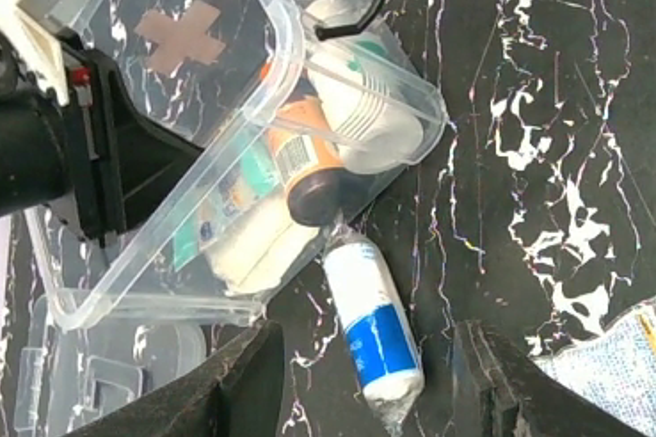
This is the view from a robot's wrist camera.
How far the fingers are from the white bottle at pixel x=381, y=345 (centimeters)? 20.6 cm.
